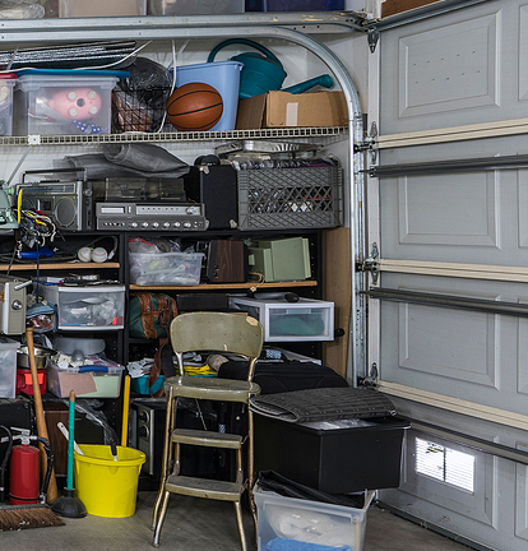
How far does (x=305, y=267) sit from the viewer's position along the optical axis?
220 inches

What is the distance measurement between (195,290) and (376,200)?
3.54ft

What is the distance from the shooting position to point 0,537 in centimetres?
452

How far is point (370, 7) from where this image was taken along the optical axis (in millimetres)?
5204

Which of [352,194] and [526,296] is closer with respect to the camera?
[526,296]

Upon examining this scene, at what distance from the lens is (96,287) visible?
5226mm

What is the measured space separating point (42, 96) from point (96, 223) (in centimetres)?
74

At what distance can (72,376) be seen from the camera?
5221mm

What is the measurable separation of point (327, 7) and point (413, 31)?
61 cm

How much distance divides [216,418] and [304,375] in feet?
1.57

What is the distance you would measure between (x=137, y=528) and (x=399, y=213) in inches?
76.7

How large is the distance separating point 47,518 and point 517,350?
7.20ft

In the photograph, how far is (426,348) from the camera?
193 inches

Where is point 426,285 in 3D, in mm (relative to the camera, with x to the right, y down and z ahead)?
(761, 37, 4936)

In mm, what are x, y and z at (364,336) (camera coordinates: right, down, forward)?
(505, 302, 5345)

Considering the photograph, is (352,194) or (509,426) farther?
(352,194)

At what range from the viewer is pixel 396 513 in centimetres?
511

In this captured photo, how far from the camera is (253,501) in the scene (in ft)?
15.0

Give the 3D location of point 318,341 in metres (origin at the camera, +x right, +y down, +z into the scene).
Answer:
(0.28, 0.34, 5.53)

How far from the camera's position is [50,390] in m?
5.35
